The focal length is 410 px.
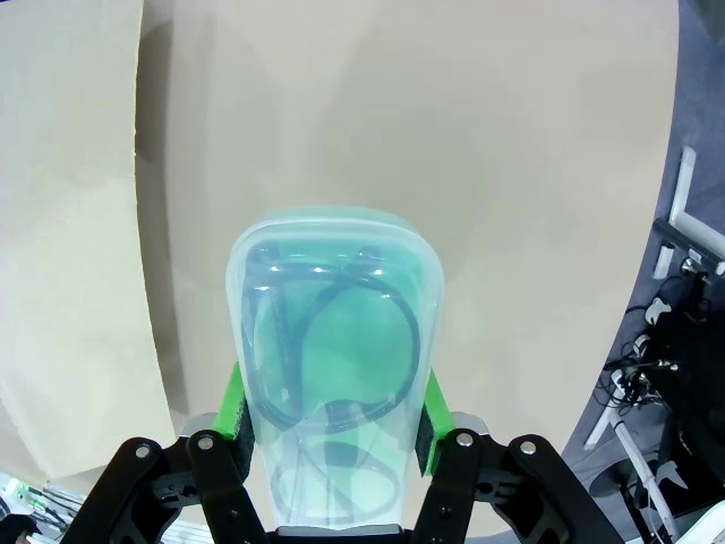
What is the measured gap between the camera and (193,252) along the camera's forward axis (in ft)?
0.846

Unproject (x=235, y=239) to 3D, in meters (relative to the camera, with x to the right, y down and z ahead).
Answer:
(-0.083, -0.026, 0.255)

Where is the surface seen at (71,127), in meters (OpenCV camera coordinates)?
(-0.158, -0.083, 0.171)

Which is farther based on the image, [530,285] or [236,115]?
[530,285]

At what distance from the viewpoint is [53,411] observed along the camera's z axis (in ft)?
0.732

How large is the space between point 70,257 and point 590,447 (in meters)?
2.158

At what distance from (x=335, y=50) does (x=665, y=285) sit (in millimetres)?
1594

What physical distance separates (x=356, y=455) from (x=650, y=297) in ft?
5.272

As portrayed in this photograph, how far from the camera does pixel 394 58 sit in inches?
8.19

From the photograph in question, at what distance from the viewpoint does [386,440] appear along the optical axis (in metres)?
0.119

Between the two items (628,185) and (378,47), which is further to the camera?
(628,185)

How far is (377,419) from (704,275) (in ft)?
5.656

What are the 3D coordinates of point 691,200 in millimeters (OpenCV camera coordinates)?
(1182, -289, 1114)

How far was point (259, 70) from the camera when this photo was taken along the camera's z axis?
20.9 centimetres

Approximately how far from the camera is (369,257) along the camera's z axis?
0.099m

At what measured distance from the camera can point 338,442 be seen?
0.117 m

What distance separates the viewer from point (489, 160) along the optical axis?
23.5 cm

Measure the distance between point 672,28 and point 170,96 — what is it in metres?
0.343

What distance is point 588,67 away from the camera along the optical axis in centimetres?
20.6

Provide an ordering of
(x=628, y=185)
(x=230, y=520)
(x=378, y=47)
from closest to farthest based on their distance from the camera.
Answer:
(x=230, y=520)
(x=378, y=47)
(x=628, y=185)

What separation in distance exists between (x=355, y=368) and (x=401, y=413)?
2.1 cm

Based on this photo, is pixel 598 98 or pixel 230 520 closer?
pixel 230 520

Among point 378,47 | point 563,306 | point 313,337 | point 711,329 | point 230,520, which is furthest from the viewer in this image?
point 711,329
